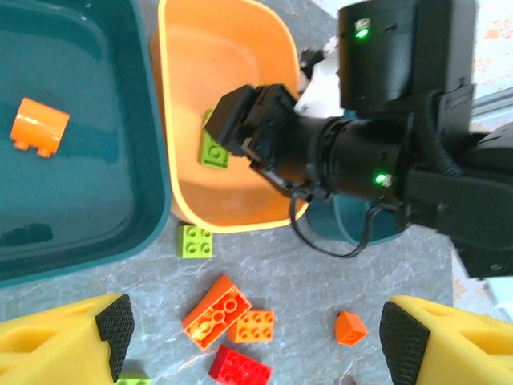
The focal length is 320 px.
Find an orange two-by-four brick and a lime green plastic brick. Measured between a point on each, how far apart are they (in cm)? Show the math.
Orange two-by-four brick: at (223, 305), depth: about 31.5 cm
Lime green plastic brick: at (195, 242), depth: about 31.6 cm
Offset across the image: about 6.8 cm
Depth offset = 31.6 - 31.5 = 0.1 cm
Straight-line distance = sqrt(offset across the image^2 + depth offset^2) = sqrt(6.8^2 + 0.1^2) = 6.8 cm
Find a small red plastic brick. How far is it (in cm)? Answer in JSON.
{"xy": [232, 368], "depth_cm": 32.3}
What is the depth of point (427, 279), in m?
0.591
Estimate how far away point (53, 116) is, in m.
0.246
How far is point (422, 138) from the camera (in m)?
0.161
